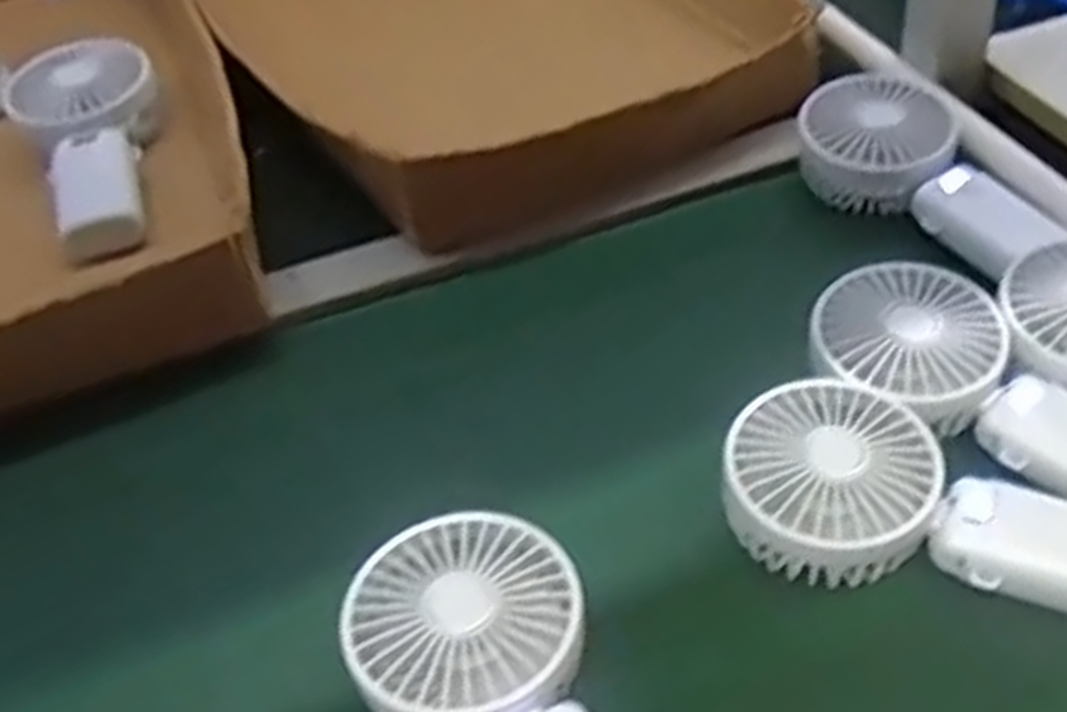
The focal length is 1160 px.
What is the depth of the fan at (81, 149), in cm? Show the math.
Edge pixels: (84, 38), (83, 264)
Physical span ≈ 13.5 cm
Apparent span = √((84 − 83)² + (264 − 38)²) = 226 px
Distance = focal length × physical span / apparent span = 1160 × 13.5 / 226 = 69.3 cm
